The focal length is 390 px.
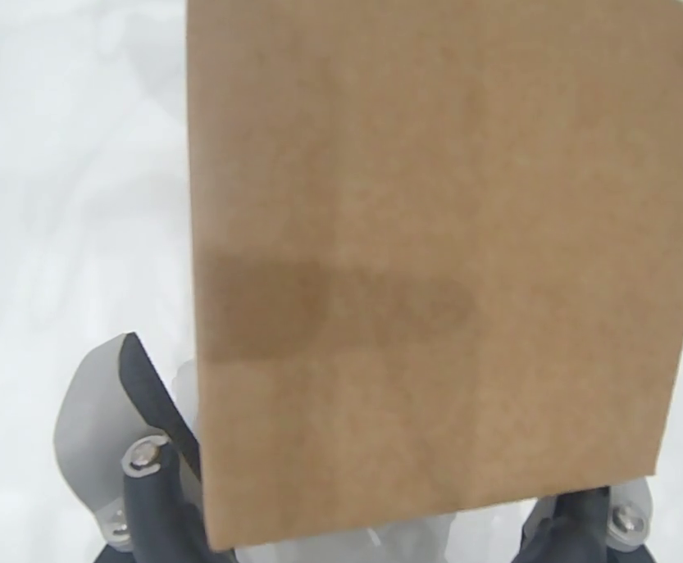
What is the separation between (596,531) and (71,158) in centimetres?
21.7

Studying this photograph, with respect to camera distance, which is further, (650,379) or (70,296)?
(70,296)

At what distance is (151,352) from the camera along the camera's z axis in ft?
0.468

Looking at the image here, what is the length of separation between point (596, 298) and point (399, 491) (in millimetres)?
44

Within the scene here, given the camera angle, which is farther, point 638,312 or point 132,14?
point 132,14

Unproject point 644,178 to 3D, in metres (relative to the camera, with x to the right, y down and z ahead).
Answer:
(0.048, -0.017, 0.060)

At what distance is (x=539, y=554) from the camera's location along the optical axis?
2.30 inches

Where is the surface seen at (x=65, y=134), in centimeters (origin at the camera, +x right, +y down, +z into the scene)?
(-11.6, -6.2, 18.0)

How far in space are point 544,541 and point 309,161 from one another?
7.4 cm

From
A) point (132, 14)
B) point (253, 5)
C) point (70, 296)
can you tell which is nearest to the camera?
point (253, 5)

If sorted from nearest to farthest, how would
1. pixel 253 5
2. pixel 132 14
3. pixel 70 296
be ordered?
pixel 253 5 < pixel 70 296 < pixel 132 14

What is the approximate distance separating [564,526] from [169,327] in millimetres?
137

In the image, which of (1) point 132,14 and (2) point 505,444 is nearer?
(2) point 505,444

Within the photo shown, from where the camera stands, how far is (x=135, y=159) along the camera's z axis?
0.177 meters

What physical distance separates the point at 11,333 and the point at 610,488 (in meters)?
0.190

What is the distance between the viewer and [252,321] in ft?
0.171

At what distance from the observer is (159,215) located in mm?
167

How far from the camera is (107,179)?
172 mm

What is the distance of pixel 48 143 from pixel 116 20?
7.7 centimetres

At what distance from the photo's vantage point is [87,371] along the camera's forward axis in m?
0.092

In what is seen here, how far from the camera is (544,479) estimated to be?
0.197 ft

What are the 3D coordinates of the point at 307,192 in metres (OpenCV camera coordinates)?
(-0.004, -0.011, 0.052)

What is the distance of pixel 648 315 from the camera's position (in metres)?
0.062
